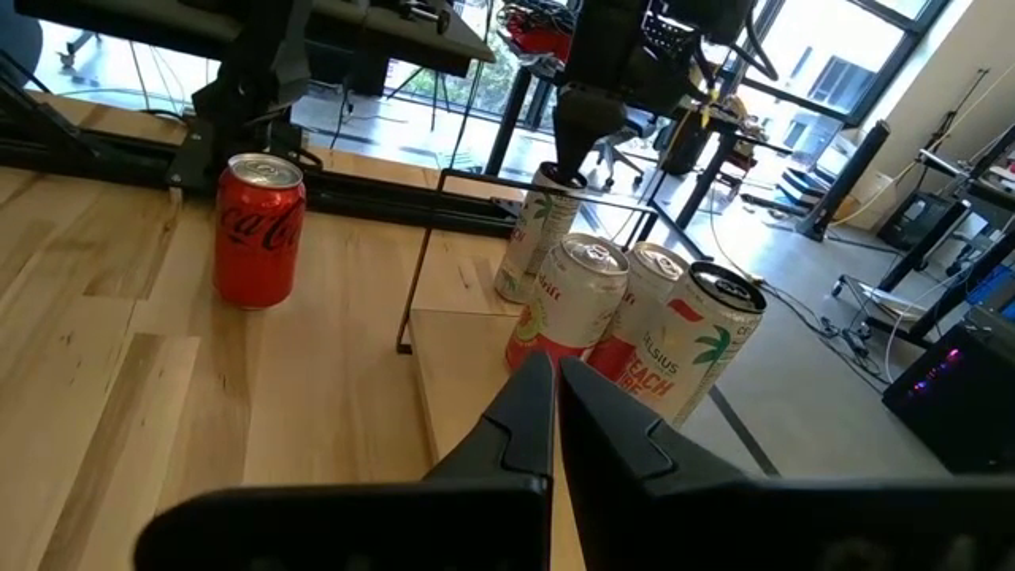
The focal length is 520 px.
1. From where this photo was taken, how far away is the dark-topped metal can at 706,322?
About 317mm.
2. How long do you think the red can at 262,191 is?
It comes to about 131mm.
